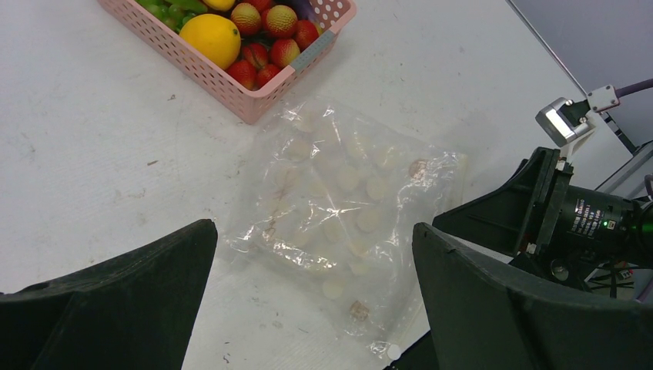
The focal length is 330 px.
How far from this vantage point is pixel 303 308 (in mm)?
384

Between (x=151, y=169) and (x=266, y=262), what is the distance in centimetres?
17.5

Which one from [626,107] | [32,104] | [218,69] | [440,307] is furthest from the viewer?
[626,107]

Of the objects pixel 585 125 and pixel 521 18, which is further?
pixel 521 18

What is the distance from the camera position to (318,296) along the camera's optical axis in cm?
39.2

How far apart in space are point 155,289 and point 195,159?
339 millimetres

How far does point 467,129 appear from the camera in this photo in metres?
0.525

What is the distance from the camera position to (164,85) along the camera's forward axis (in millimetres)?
430

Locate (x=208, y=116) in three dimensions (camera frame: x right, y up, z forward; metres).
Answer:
(-0.151, 0.095, 0.431)

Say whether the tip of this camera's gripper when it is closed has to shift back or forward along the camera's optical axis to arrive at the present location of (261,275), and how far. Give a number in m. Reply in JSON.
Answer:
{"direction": "forward", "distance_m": 0.236}

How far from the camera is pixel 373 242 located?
1.410ft

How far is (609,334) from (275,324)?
1.192 ft

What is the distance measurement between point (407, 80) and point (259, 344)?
1.416 ft

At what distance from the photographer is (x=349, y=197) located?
44.1 cm

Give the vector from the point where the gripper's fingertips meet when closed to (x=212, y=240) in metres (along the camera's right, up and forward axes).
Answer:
(-0.044, -0.005, -0.006)

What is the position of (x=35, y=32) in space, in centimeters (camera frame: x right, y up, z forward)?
(-36.1, 19.5, 41.2)

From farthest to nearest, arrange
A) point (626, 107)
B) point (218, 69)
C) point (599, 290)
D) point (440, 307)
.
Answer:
1. point (626, 107)
2. point (599, 290)
3. point (218, 69)
4. point (440, 307)

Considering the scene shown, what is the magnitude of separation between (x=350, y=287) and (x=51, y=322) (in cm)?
36.6

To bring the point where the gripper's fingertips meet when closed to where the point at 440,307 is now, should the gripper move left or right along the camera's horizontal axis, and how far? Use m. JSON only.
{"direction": "right", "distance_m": 0.044}

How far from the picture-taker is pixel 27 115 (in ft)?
1.245

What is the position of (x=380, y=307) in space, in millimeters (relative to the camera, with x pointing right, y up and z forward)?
(68, -144, 405)

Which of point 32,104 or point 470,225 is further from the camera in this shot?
point 32,104

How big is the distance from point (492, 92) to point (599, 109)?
31.2cm

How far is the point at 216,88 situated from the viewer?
0.407 meters

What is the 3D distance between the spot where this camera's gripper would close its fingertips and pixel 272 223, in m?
0.265

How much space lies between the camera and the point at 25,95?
1.266 feet
